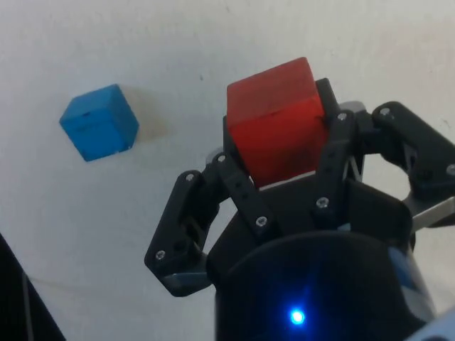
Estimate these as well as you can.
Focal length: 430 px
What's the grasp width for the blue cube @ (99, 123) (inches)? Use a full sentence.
The estimated width of the blue cube @ (99, 123) is 2.7 inches.

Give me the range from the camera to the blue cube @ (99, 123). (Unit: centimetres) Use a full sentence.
Looking through the camera, the blue cube @ (99, 123) is about 40.1 centimetres away.

